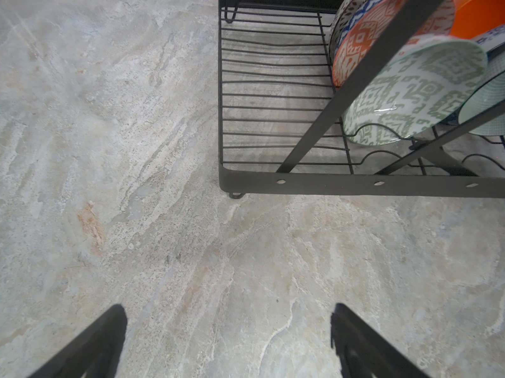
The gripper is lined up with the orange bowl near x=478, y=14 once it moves 315 millimetres right and 155 millimetres up.
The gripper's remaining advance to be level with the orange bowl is 272 millimetres.
